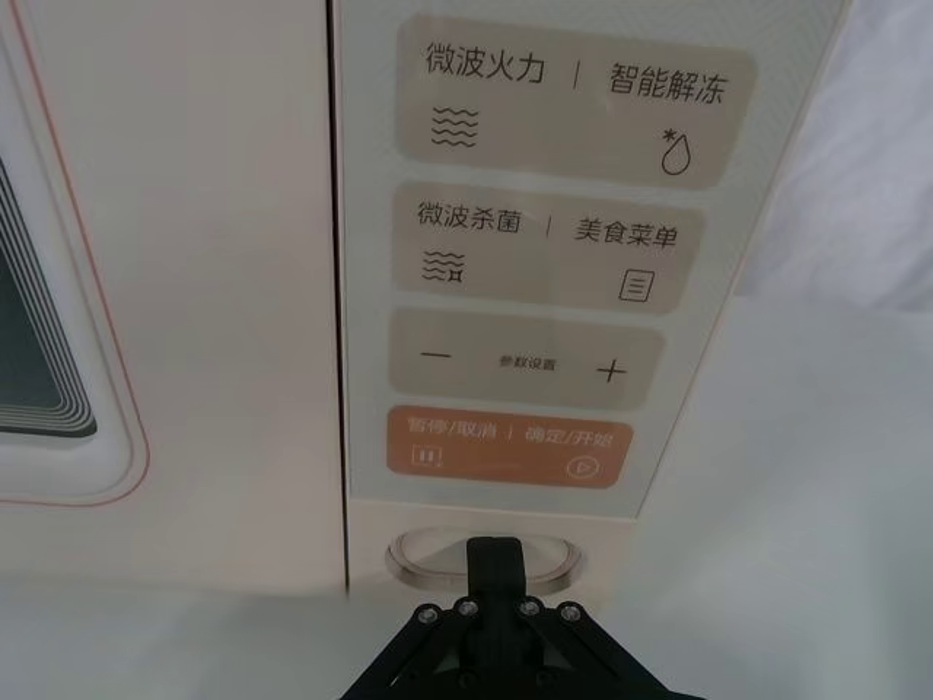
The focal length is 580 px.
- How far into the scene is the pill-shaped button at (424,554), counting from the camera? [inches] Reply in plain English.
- From where the picture was taken, the pill-shaped button at (424,554) is about 6.4 in away.
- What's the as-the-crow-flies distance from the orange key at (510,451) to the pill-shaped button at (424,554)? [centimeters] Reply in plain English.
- distance from the orange key at (510,451) to the pill-shaped button at (424,554) is roughly 4.8 cm
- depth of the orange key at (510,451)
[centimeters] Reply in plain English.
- The orange key at (510,451) appears at a camera distance of 13.9 cm.
